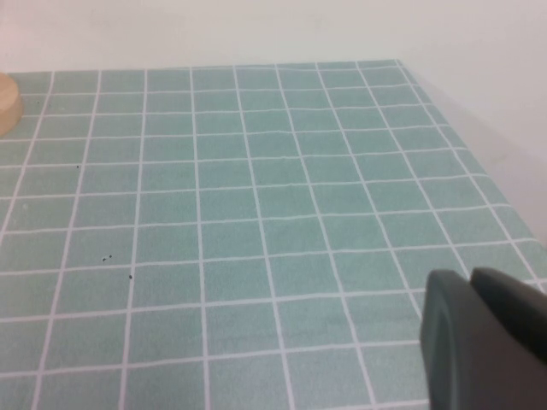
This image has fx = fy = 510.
Could you estimate how far the point at (173, 385) is from the camera? Roughly is fine.
Answer: The camera is separated from the point at (173, 385) by 0.25 metres.
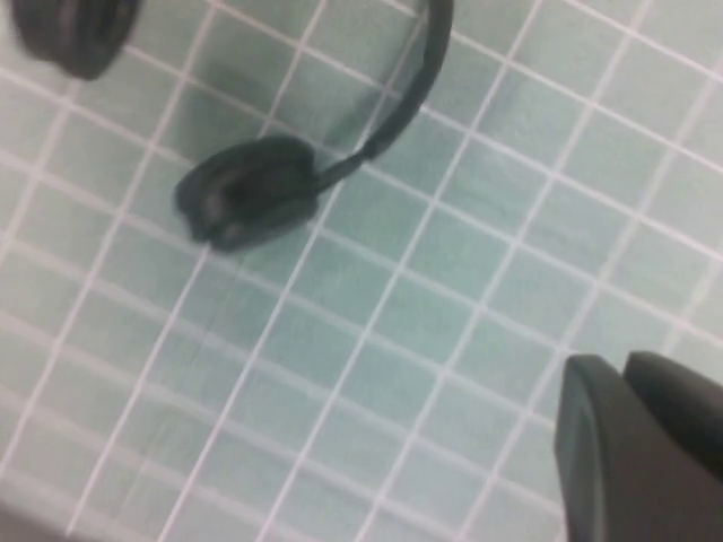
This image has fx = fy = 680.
Could you estimate how far the point at (337, 101) is from the camera? Roughly is fine.
Answer: The camera is separated from the point at (337, 101) by 0.36 metres.
